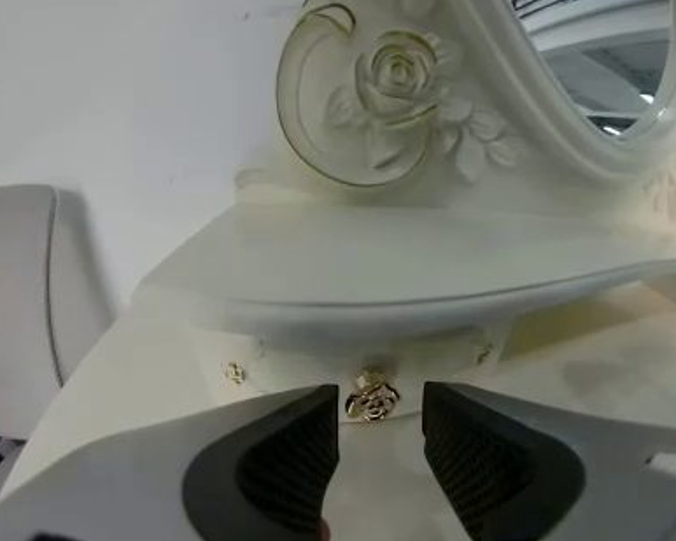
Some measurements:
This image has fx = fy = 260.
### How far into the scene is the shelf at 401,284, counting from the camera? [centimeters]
9.5 cm

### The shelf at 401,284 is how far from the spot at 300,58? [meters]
0.164 m

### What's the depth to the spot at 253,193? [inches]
7.7 in

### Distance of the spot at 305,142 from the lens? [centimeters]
17.3 cm

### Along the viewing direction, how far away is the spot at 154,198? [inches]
8.7 in

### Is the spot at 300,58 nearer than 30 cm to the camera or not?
yes

